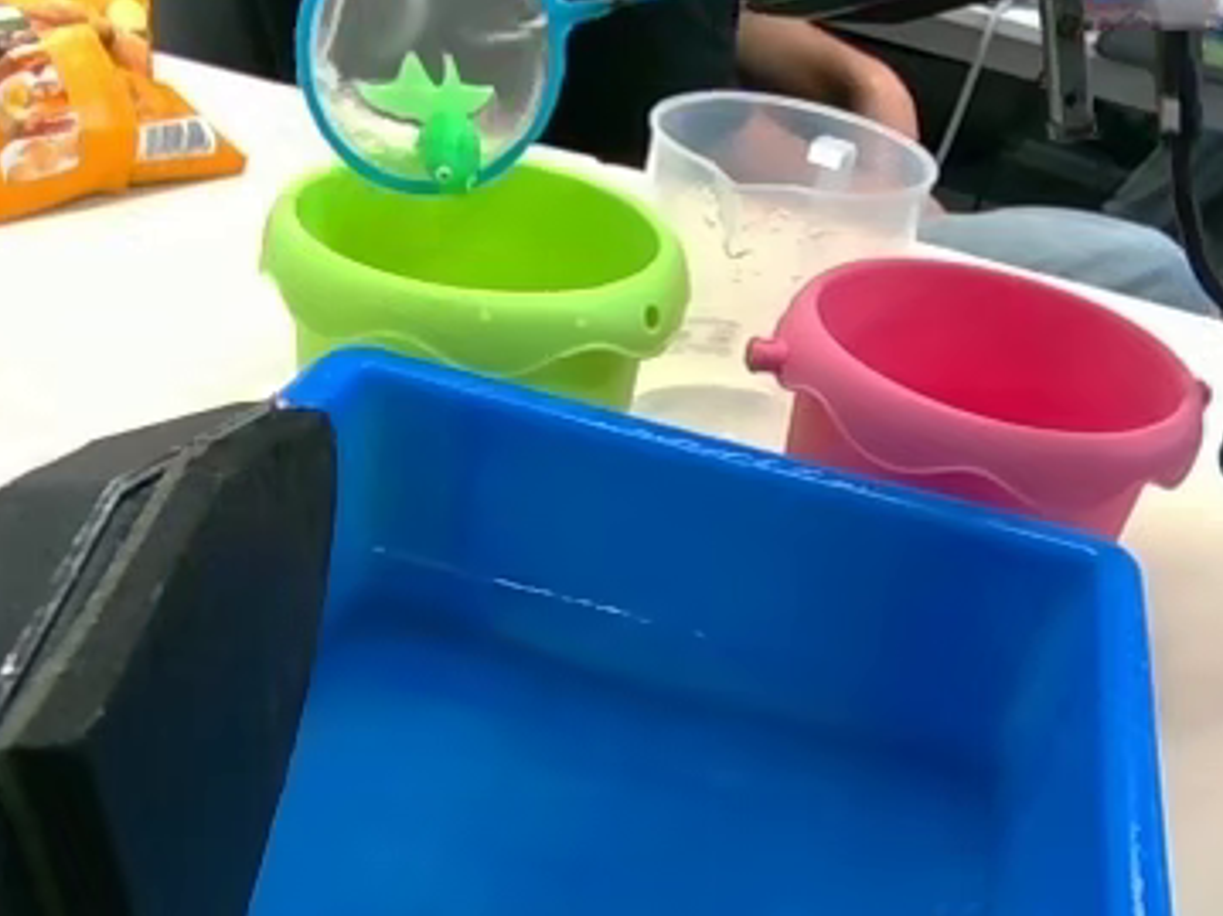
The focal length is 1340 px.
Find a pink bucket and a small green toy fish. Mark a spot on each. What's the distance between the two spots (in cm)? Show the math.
Pink bucket: pixel (1010, 376), depth ≈ 39.2 cm
Small green toy fish: pixel (444, 110), depth ≈ 37.0 cm
Offset across the image ≈ 17.7 cm
Depth offset = 39.2 − 37.0 = 2.2 cm
Total distance = √(offset across the image² + depth offset²) = √(17.7² + 2.2²) = 17.8 cm
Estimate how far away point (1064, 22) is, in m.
0.353
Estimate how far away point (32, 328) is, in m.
0.465
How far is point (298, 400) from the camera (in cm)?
29.7
